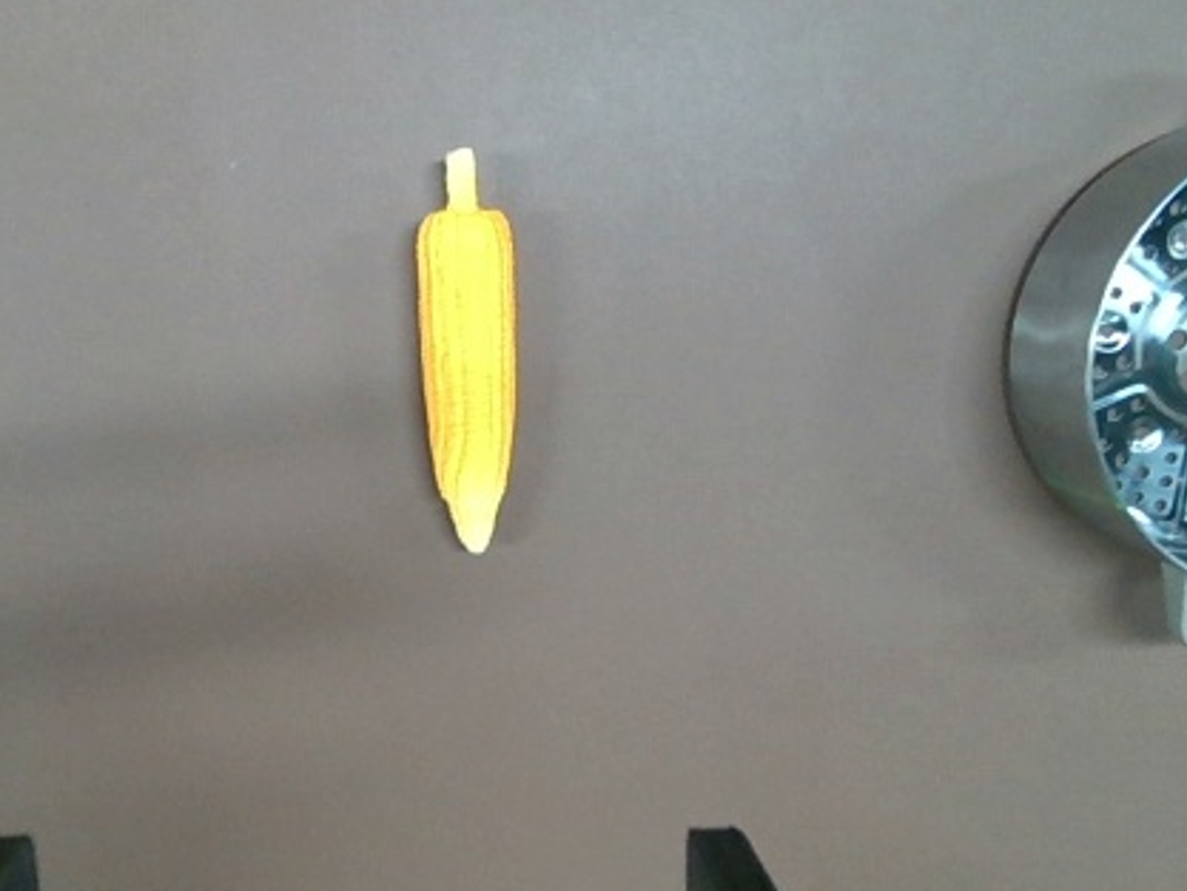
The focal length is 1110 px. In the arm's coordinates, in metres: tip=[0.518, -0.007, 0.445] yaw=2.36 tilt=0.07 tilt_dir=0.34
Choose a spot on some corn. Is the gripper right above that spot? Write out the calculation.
Corn: pixel (471, 351)
Where the gripper would land: (435, 419)
Offset right in the image ≈ 0.019 m
Offset up in the image ≈ 0.035 m
Image right, in the arm's axes = (cos(yaw), sin(yaw)) = (cos(2.36), sin(2.36)) = (-0.710, 0.704)
Image up, in the arm's axes = (-sin(yaw), cos(yaw)) = (-0.704, -0.710)
Move = offset right · image right + offset up · image up = 0.019 · (-0.710, 0.704) + 0.035 · (-0.704, -0.710) = (-0.038, -0.011) m
New position = tip + move = (0.518, -0.007) + (-0.038, -0.011) = (0.480, -0.018) m
Length of the move = √((-0.038)² + (-0.011)²) = 0.040 m
Lined up (within 0.02 m)? 0.040 ≥ 0.02, so no
